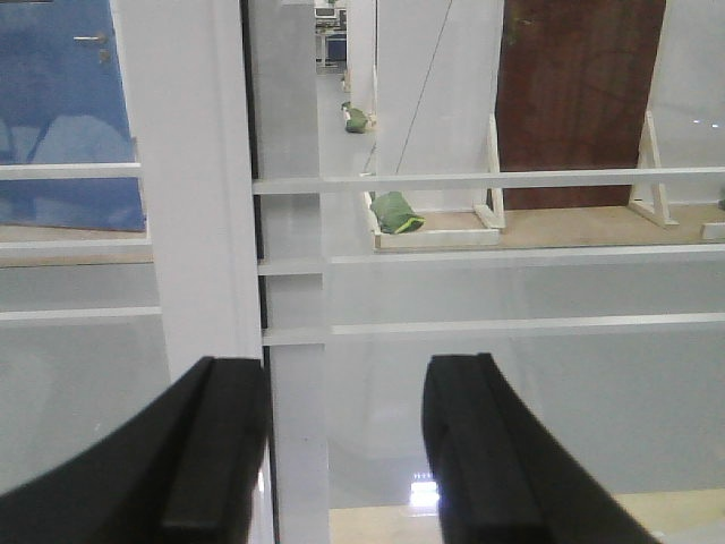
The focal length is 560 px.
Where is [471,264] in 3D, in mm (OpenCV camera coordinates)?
(99, 14, 461)

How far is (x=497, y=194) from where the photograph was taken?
47.0 centimetres

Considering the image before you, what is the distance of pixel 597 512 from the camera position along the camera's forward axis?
0.073 meters

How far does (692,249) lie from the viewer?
0.462m

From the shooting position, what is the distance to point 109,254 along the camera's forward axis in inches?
19.22

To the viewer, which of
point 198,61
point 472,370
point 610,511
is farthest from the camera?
point 198,61

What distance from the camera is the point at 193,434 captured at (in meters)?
0.091

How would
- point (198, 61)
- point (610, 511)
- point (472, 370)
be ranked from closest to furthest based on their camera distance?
point (610, 511), point (472, 370), point (198, 61)

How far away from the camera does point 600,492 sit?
0.081m

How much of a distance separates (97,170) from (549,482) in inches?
17.75

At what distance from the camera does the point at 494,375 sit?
0.346 feet

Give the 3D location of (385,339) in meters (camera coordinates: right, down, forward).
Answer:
(0.030, 0.081, 0.494)

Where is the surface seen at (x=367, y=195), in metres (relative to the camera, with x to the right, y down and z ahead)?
(0.014, -0.045, 0.481)

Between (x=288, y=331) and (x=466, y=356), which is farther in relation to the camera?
(x=288, y=331)

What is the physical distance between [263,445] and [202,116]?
1.169 feet

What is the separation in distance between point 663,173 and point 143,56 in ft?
1.400

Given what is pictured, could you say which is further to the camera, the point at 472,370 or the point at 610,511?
the point at 472,370

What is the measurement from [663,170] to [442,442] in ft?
1.550

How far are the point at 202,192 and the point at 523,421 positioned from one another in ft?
1.268

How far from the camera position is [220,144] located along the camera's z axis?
1.404 ft

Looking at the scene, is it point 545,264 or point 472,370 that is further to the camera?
point 545,264

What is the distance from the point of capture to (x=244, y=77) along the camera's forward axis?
405mm
